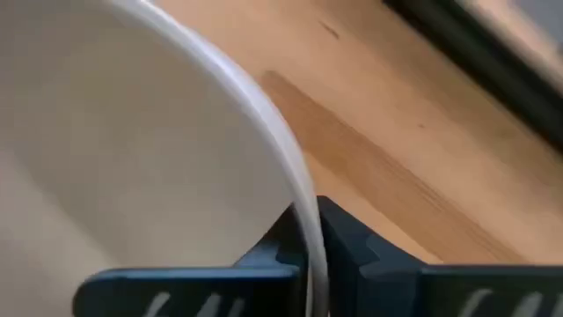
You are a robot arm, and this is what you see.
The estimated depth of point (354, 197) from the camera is 197 millimeters.
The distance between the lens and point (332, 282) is 77 millimeters.
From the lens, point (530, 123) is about 188 millimeters away.
